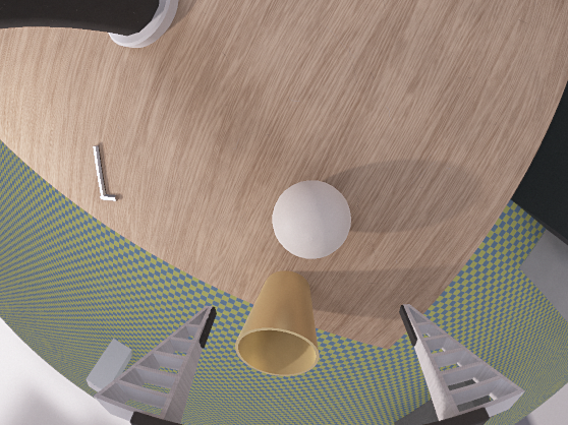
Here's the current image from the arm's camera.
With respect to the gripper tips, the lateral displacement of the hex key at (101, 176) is 26 cm left.
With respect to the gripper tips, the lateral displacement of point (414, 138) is 11 cm right.
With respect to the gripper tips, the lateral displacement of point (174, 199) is 15 cm left.
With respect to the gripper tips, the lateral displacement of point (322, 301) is 2 cm right.
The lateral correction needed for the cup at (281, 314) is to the left.
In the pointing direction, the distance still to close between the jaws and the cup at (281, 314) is 8 cm.
